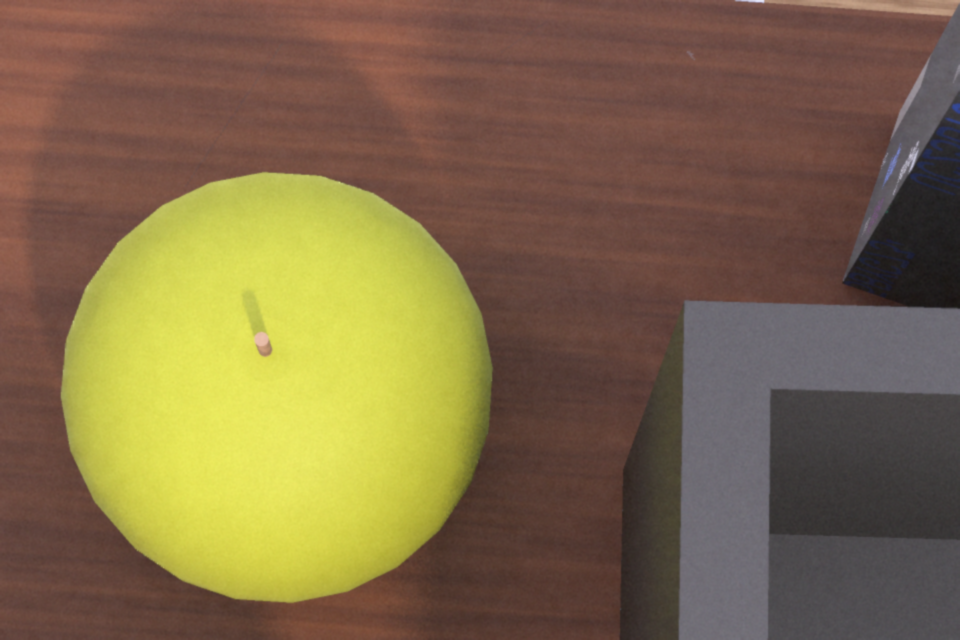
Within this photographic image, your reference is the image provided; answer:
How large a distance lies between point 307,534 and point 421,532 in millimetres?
27

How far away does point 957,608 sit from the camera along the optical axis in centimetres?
58.5

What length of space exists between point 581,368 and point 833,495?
3.24 inches

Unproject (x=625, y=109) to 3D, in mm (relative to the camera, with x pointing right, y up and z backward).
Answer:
(30, 44, -608)

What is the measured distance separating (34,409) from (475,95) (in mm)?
111

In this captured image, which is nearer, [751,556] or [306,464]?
[751,556]

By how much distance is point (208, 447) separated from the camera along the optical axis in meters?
0.522

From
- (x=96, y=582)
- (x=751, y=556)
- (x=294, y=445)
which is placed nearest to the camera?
(x=751, y=556)

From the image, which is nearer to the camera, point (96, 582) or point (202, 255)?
point (202, 255)

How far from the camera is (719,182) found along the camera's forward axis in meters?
0.605

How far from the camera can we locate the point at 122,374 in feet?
1.732

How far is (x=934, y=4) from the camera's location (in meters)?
1.289

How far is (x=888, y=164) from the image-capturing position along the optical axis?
58.2 cm

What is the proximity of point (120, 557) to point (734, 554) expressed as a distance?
202mm

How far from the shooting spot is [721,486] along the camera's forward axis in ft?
1.383

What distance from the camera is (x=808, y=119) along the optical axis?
60.8cm

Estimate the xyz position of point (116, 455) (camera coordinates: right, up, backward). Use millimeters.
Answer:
(-66, -25, -531)

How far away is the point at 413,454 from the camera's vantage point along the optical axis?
0.530 meters

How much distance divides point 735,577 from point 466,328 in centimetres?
13.5

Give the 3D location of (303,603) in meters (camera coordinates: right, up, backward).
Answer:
(-0.035, -0.057, -0.588)

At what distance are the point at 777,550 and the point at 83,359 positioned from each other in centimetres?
14.7

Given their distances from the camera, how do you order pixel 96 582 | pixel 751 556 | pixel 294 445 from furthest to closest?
pixel 96 582, pixel 294 445, pixel 751 556

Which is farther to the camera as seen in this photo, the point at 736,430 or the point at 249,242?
the point at 249,242
